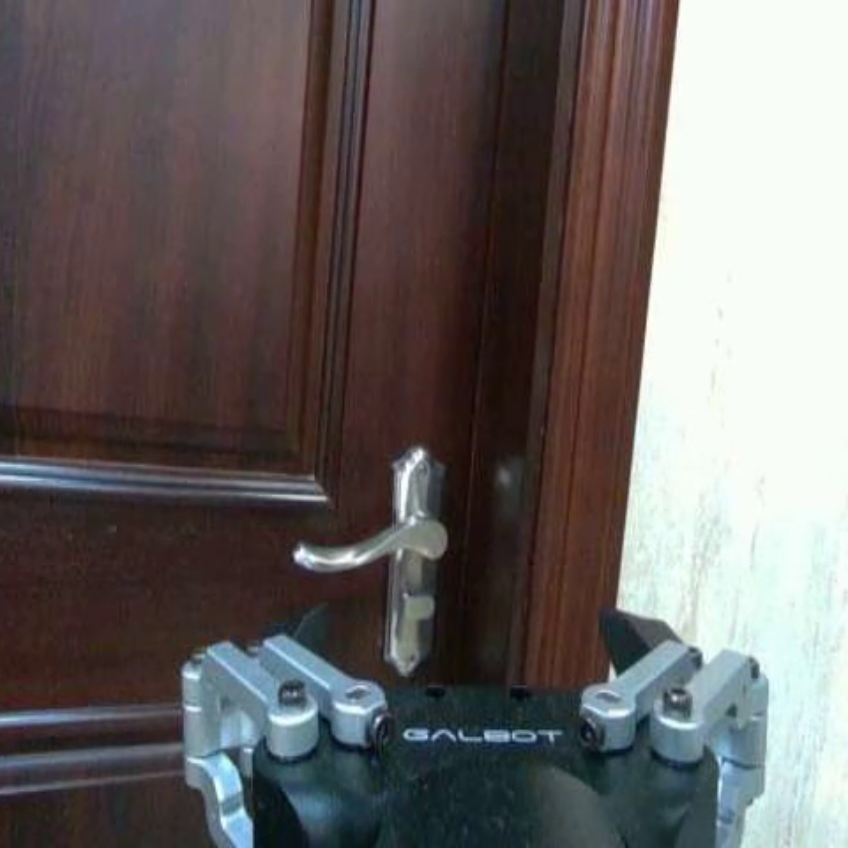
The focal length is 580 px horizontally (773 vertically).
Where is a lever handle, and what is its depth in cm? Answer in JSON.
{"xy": [421, 537], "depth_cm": 44.9}
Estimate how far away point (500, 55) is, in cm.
47.7
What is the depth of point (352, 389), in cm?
46.4
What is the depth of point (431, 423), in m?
0.486
